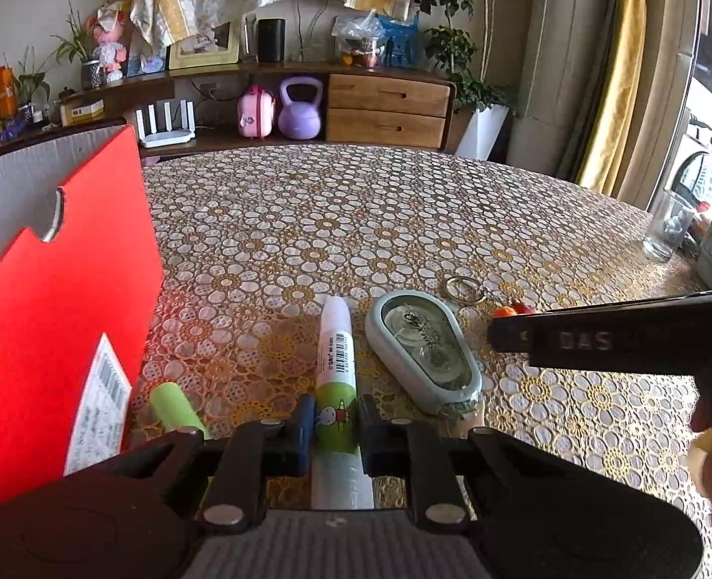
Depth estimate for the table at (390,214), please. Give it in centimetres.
33.0 centimetres

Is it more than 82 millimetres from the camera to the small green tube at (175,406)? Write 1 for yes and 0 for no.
1

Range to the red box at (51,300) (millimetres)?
94 millimetres

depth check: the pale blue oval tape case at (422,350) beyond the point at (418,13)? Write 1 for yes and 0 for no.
0

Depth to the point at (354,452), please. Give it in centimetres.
12.3 centimetres

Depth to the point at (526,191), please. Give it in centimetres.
42.7 centimetres

